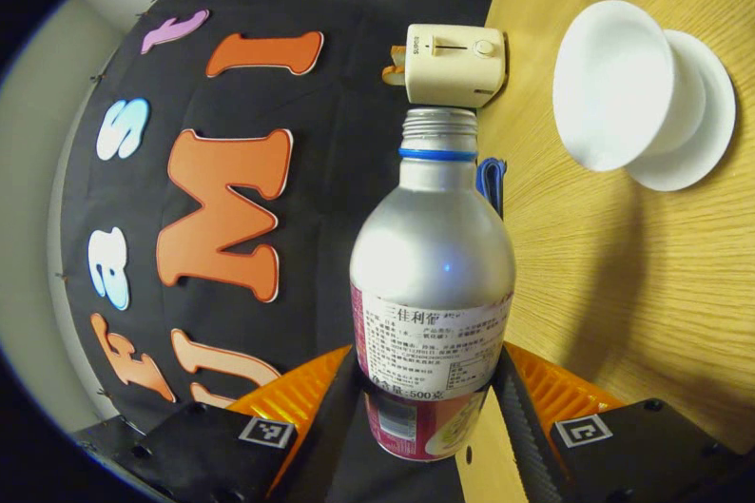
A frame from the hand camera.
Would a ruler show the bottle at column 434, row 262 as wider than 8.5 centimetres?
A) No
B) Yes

A

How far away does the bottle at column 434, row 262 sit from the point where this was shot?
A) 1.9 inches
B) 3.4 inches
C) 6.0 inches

B

